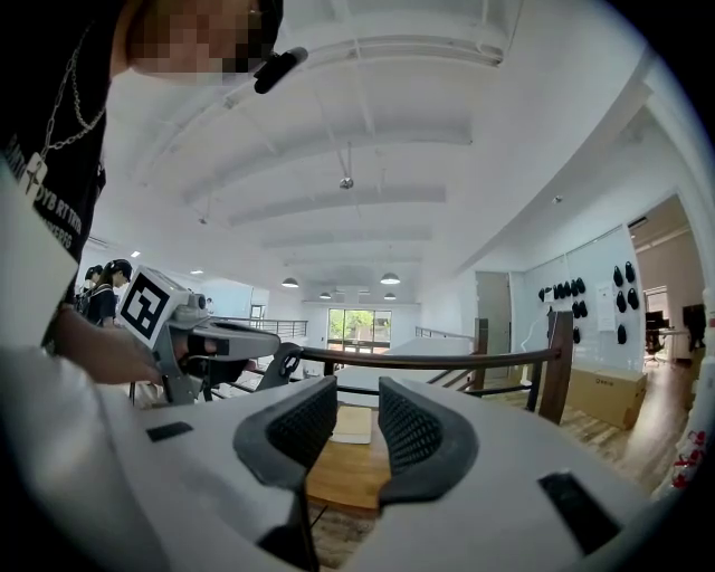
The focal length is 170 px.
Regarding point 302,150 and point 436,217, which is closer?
point 302,150

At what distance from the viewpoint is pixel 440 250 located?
11.643 ft

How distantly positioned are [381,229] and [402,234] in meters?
0.59

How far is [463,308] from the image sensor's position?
3.08m

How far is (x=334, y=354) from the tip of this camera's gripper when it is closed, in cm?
94.5

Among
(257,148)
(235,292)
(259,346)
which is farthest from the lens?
(235,292)

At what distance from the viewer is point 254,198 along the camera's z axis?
10.197 feet

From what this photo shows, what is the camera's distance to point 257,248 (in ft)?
16.76

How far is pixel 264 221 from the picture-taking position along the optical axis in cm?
390.5

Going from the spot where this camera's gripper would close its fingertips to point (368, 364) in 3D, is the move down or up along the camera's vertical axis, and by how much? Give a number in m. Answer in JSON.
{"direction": "down", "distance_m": 0.382}

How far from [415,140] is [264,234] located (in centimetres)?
444.4

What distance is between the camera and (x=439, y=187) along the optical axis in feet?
9.08

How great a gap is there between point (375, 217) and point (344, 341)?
4136 mm

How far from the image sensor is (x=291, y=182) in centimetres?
279.1

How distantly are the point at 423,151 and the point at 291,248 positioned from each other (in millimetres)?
4324

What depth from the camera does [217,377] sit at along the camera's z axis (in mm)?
167

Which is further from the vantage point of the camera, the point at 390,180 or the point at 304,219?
the point at 304,219

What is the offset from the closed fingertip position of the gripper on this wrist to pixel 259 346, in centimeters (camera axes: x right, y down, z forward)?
(-10.9, 1.4, 7.1)

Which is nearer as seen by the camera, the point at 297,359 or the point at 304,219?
the point at 297,359

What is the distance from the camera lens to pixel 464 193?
210.9 centimetres

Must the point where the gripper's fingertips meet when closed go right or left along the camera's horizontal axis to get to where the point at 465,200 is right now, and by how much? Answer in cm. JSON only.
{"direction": "right", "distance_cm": 161.9}

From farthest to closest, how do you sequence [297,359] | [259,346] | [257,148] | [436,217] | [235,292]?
[235,292], [436,217], [257,148], [297,359], [259,346]

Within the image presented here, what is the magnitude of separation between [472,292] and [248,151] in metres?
4.80

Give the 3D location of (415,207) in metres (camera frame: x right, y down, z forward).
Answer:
(1.244, -1.806, 3.349)

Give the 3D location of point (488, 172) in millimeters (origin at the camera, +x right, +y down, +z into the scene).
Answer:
(1468, -1320, 1377)

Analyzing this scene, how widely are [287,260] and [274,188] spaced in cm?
296.0

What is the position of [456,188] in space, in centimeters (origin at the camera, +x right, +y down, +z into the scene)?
(166.5, -172.5, 236.0)
